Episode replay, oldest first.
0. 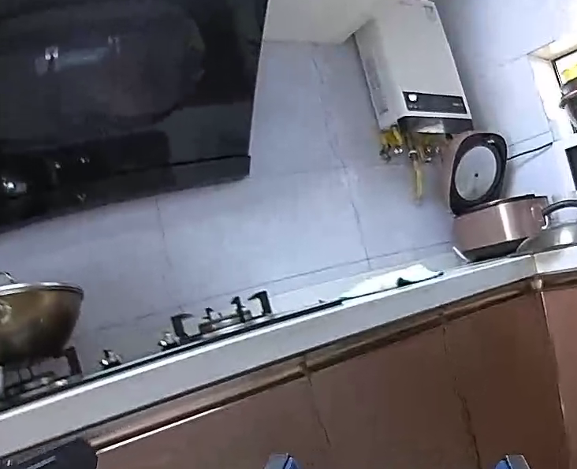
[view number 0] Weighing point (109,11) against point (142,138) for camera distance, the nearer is point (109,11).
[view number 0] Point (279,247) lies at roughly 135 centimeters from the camera.
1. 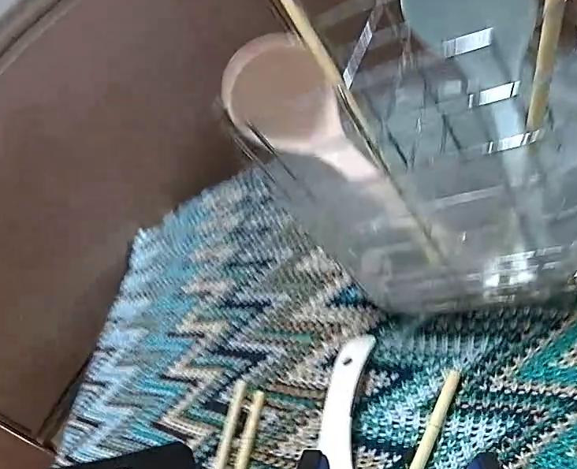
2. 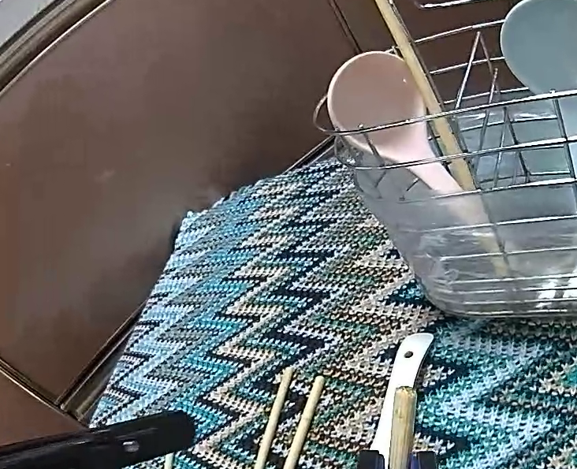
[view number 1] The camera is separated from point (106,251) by 52 centimeters.
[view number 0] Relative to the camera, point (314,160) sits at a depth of 147 centimeters.
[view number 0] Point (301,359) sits 69 centimeters from the camera.
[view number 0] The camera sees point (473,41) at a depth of 168 centimeters.
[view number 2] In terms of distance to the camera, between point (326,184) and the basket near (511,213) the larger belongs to point (326,184).
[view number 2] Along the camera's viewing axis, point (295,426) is 26 centimeters out.
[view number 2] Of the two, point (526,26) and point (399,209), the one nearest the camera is point (526,26).
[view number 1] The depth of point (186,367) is 33 centimeters.
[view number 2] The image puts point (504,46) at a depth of 18 centimeters.
